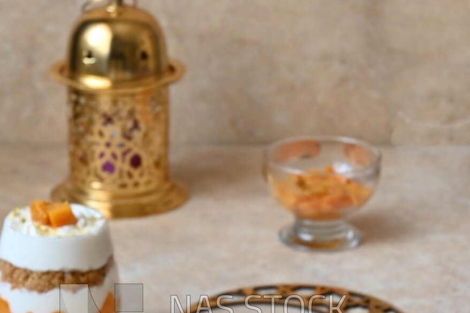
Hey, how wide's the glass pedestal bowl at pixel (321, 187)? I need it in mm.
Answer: 95 millimeters
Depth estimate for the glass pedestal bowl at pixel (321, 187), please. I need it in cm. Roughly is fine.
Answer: 126 centimeters
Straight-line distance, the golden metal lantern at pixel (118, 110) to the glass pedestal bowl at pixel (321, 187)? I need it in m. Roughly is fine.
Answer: 0.19 meters
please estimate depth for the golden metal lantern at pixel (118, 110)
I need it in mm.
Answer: 1318 millimeters
